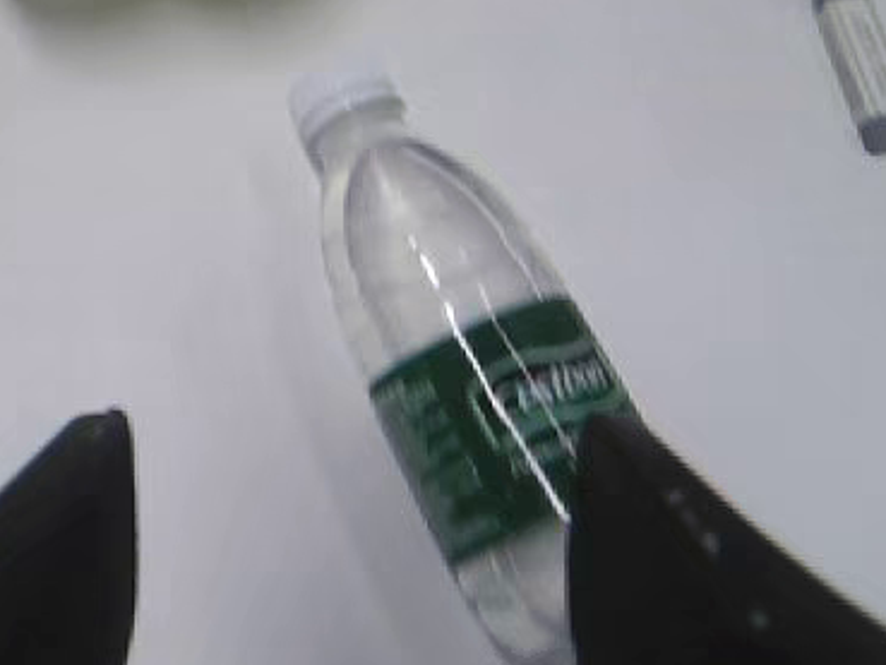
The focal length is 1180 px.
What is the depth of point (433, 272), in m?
0.311
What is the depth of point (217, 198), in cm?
37.0
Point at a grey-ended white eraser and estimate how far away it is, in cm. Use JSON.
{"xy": [860, 51], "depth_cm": 38.2}
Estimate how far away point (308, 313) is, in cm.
35.5
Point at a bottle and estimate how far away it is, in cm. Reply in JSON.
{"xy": [481, 358], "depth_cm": 29.7}
